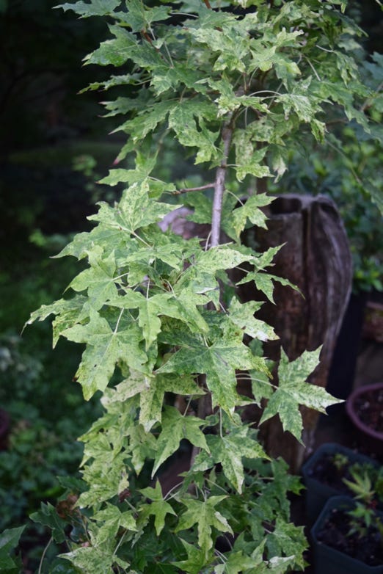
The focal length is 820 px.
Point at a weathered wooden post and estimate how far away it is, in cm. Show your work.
Location: (307, 311)
Endpoints: (294, 470), (307, 197)
Span in the image = √((307 - 294)² + (470 - 197)²) = 273 px
True span ≈ 55.7 cm
Distance = focal length × true span / span in the image = 820 × 55.7 / 273 = 167.3 cm
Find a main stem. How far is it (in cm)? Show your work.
Location: (213, 240)
Endpoints: (190, 463), (231, 114)
Span in the image = √((231 - 190)² + (463 - 114)²) = 351 px
True span ≈ 55.0 cm
Distance = focal length × true span / span in the image = 820 × 55.0 / 351 = 128.5 cm
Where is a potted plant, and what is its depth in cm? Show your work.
Location: (336, 476)
Endpoints: (306, 487), (374, 460)
Span in the image = √((374 - 306)² + (487 - 460)²) = 73 px
True span ≈ 16.2 cm
Distance = focal length × true span / span in the image = 820 × 16.2 / 73 = 182.0 cm
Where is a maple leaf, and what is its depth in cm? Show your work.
Location: (211, 361)
Endpoints: (163, 332), (241, 399)
Span in the image = √((241 - 163)² + (399 - 332)²) = 103 px
True span ≈ 13.7 cm
Distance = focal length × true span / span in the image = 820 × 13.7 / 103 = 109.1 cm
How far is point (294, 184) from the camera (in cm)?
218.2
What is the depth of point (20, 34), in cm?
233.7
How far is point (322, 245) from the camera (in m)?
1.700
